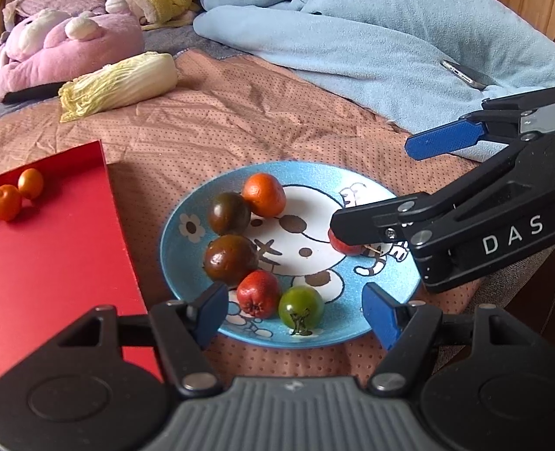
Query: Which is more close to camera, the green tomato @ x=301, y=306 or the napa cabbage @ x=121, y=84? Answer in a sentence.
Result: For the green tomato @ x=301, y=306 versus the napa cabbage @ x=121, y=84, closer to the camera is the green tomato.
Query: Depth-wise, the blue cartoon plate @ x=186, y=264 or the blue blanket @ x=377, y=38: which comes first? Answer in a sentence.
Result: Between the blue blanket @ x=377, y=38 and the blue cartoon plate @ x=186, y=264, the nearer to the camera turns out to be the blue cartoon plate.
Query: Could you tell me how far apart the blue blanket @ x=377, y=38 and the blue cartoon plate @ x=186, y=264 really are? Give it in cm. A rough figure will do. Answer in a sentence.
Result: The straight-line distance between the blue blanket @ x=377, y=38 and the blue cartoon plate @ x=186, y=264 is 43cm.
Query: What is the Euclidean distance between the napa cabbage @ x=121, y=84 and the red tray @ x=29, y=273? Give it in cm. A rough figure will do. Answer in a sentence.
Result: As the crow flies, the napa cabbage @ x=121, y=84 to the red tray @ x=29, y=273 is 34cm.
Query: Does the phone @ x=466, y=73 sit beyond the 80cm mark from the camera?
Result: no
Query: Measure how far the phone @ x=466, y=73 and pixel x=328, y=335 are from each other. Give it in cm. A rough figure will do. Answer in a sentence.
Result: Measured in 3D, the distance from the phone @ x=466, y=73 to pixel x=328, y=335 is 46cm.
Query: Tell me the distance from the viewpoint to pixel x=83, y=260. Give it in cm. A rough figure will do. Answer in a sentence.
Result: The depth of pixel x=83, y=260 is 24cm.
